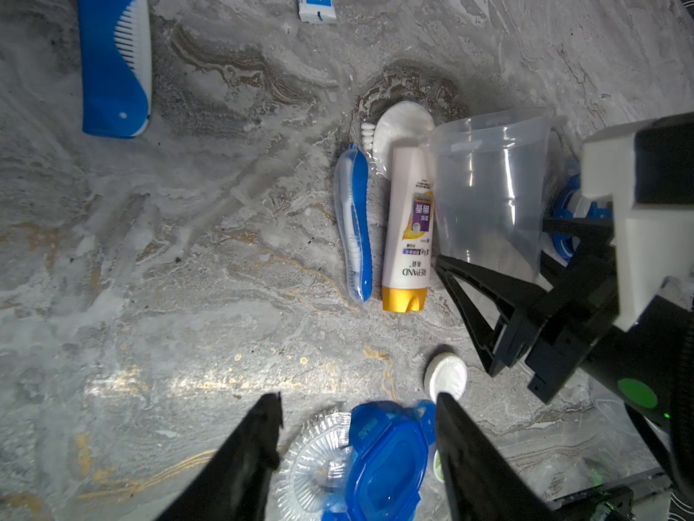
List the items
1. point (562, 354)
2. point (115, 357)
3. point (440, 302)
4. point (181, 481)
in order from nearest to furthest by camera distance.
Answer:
point (562, 354), point (115, 357), point (181, 481), point (440, 302)

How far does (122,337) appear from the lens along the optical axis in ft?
0.56

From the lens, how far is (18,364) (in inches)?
6.07

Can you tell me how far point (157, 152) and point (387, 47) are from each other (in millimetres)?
180

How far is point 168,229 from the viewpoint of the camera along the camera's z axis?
0.17m

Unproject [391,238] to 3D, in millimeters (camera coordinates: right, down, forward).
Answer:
(35, -17, 226)

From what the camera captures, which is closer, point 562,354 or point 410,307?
point 562,354

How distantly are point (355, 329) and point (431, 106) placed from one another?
0.19 metres

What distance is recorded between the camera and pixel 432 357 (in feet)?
0.89

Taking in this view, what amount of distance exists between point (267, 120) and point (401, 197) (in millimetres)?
106

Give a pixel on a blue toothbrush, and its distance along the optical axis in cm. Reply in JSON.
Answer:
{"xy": [356, 226], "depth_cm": 21.0}

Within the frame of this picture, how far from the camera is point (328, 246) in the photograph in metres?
0.22

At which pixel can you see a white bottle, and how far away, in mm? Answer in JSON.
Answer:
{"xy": [408, 235], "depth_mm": 221}

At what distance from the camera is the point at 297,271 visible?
20.9 cm

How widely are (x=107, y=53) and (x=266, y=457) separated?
0.19m

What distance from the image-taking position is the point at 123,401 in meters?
0.17

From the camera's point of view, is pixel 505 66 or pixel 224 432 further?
pixel 505 66

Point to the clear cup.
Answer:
(489, 194)

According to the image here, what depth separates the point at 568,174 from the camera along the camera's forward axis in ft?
1.10

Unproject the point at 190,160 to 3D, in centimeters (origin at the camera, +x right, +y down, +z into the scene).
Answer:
(-9.3, -5.6, 17.5)
